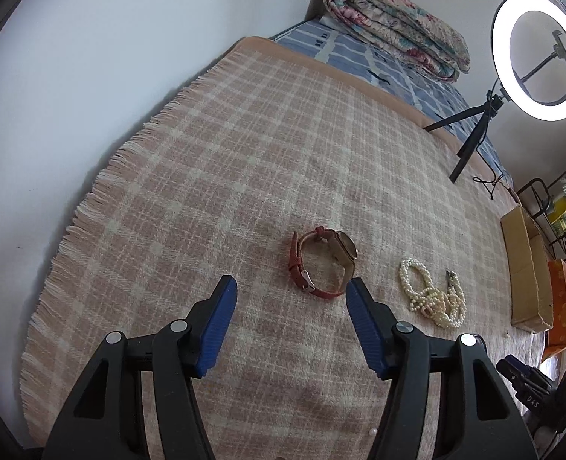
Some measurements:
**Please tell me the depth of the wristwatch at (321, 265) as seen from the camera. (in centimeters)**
Approximately 20 cm.

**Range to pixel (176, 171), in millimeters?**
About 202 mm.

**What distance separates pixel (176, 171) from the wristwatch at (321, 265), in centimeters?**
~16 cm

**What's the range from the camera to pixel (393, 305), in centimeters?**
20 cm from the camera.

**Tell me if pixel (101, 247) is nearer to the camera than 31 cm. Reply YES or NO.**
YES.

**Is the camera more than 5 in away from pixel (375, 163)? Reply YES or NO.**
YES.

